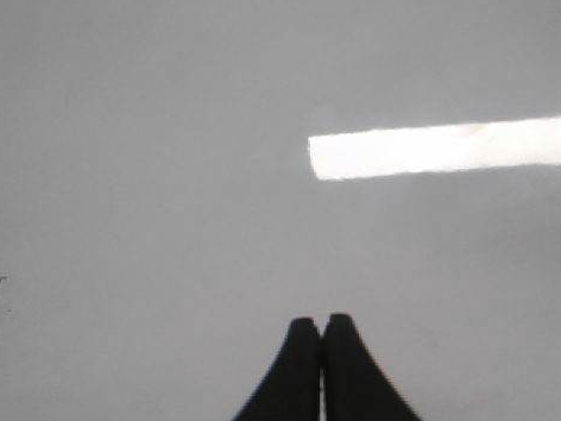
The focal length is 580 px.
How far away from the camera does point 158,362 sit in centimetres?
31.1

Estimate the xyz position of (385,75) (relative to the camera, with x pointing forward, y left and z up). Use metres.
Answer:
(0.341, -0.062, 0.080)

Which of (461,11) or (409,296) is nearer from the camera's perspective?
(409,296)

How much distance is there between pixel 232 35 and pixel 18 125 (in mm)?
151

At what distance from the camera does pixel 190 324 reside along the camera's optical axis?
31.4 centimetres

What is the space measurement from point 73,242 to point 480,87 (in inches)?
9.90

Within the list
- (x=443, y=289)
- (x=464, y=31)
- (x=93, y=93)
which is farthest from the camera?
(x=93, y=93)

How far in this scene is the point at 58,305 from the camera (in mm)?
338

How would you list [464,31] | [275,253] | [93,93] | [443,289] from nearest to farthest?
[443,289], [275,253], [464,31], [93,93]

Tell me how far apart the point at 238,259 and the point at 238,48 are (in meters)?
0.141

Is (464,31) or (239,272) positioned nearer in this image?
(239,272)

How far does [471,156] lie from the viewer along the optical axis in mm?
310

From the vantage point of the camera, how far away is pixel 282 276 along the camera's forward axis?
31.1 cm

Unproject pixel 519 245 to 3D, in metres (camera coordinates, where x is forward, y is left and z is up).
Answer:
(0.286, -0.120, -0.018)

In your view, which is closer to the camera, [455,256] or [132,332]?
[455,256]

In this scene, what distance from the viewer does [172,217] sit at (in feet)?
1.117

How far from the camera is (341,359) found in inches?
3.66

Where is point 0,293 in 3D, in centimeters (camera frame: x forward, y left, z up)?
(35.1, 16.0, -4.7)

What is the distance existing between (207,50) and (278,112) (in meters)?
0.070

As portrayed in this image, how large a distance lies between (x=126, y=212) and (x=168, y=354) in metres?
0.089

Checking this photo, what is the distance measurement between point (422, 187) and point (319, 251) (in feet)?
0.216

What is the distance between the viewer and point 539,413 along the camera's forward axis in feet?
0.844

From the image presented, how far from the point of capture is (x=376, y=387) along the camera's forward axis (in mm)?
85
